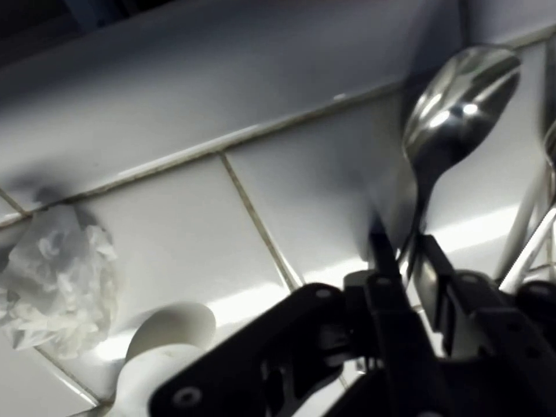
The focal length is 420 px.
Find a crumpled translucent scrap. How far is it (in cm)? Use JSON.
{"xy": [58, 277], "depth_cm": 13.3}
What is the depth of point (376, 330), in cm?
9.8
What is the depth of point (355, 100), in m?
0.136
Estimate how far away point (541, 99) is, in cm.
14.6
